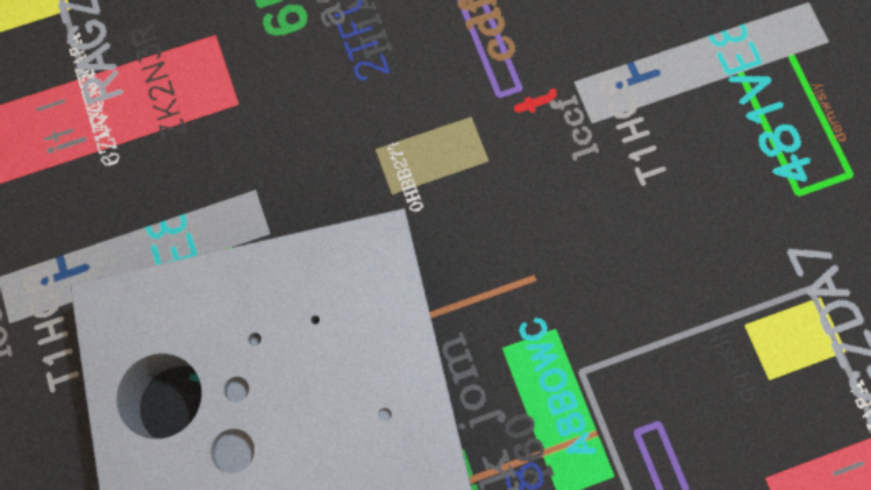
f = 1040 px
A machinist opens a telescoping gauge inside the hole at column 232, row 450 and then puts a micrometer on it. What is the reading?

about 19 mm

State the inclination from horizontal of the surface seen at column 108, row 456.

about 0°

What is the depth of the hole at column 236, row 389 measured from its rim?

about 8 mm

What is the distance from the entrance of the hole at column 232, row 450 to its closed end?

about 9 mm

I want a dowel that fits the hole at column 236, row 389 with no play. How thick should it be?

about 11 mm

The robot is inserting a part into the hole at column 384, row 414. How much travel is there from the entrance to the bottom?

about 4 mm

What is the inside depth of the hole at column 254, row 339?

about 7 mm

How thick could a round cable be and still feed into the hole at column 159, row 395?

about 37 mm

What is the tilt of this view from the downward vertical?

about 16°

